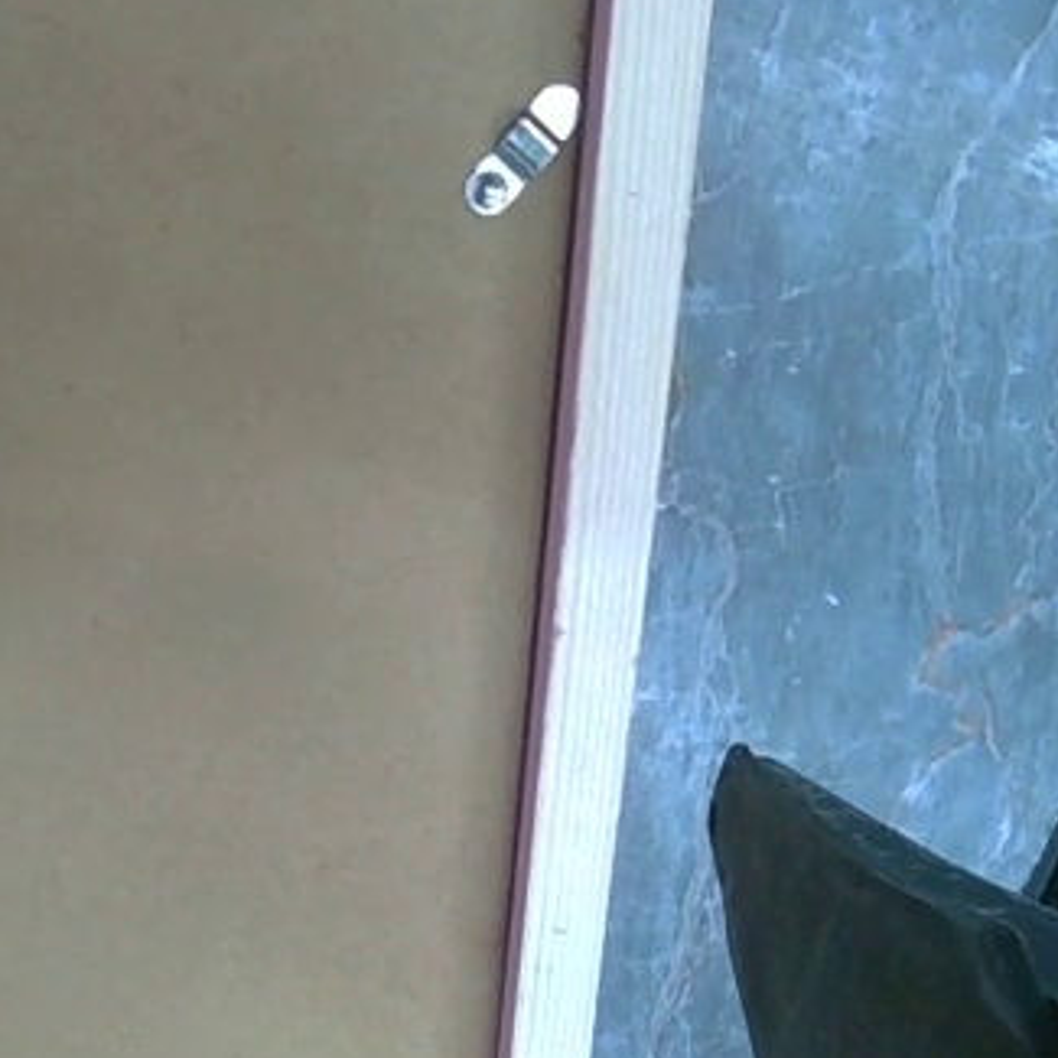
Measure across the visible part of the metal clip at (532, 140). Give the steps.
Real span ≈ 2.4 cm
Endpoints: (474, 210), (575, 91)
Span in the image = √((575 − 474)² + (210 − 91)²) = 156 px
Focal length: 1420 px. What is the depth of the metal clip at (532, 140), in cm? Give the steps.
Distance = focal length × real span / span in the image = 1420 × 2.4 / 156 = 21.8 cm
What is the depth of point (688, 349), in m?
0.245
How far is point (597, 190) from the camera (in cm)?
22.0
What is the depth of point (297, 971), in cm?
27.6
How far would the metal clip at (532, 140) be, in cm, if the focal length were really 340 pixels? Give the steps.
Distance = focal length × real span / span in the image = 340 × 2.4 / 156 = 5.2 cm
